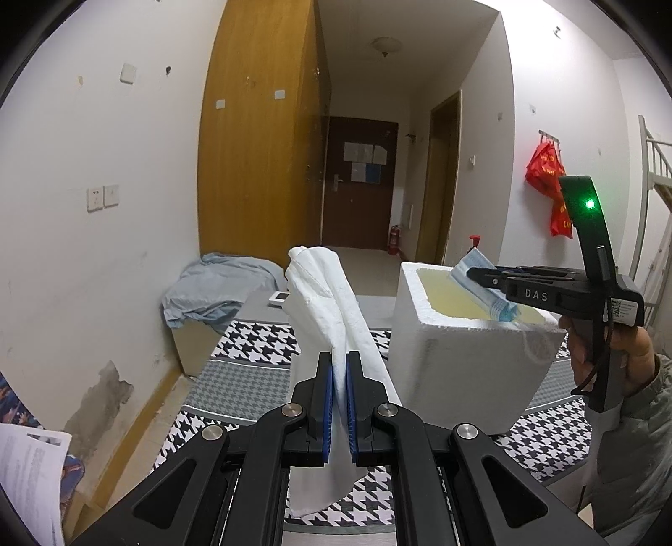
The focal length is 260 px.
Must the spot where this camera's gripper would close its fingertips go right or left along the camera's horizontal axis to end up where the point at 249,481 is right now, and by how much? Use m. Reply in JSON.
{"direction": "left", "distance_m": 0.022}

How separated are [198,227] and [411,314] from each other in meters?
1.56

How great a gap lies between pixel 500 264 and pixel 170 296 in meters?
1.86

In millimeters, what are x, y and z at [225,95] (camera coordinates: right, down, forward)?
(-659, -1153, 1084)

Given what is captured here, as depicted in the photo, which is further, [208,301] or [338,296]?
[208,301]

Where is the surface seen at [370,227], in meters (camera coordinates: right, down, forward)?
(0.501, -1.010, 3.942)

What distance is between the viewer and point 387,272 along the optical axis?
10.320 ft

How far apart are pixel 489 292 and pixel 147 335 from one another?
131.1 cm

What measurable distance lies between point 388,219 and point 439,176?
1.41 metres

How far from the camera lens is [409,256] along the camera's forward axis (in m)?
3.26

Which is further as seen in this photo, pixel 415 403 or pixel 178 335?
pixel 178 335

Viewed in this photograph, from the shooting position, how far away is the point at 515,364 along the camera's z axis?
0.686 feet

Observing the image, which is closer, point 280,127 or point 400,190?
point 280,127

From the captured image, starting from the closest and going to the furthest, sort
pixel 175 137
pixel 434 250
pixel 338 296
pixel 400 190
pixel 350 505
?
pixel 338 296
pixel 350 505
pixel 175 137
pixel 434 250
pixel 400 190

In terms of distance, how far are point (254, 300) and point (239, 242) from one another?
102.6 centimetres

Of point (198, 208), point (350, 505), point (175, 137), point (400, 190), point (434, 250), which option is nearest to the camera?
point (350, 505)

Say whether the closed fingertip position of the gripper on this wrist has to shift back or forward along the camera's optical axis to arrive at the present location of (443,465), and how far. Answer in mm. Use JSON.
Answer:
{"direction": "back", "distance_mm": 67}

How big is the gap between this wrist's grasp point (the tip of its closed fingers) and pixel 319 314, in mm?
26

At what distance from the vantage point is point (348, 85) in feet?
9.74

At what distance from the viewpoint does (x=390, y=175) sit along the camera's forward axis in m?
3.60

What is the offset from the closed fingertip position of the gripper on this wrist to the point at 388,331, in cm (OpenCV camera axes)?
(9.8, 4.1, 36.2)

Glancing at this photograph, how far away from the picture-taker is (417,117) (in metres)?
2.84

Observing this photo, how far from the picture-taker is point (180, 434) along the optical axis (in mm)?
236

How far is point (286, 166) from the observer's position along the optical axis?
1281 millimetres

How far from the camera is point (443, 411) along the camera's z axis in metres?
0.24

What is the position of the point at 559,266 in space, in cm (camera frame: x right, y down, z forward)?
(159.6, -18.5, 135.0)

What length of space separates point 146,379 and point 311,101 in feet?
6.94
